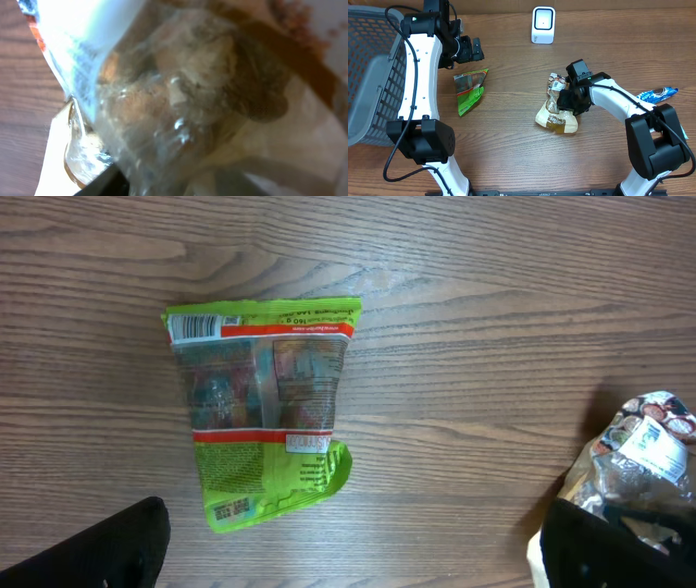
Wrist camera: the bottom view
### Where does the flat green pouch near (266,414) sit, left or right, with respect to the gripper?
left

### What forward advance puts the fingertips level with the flat green pouch near (266,414)? No need to be exact.
146 mm

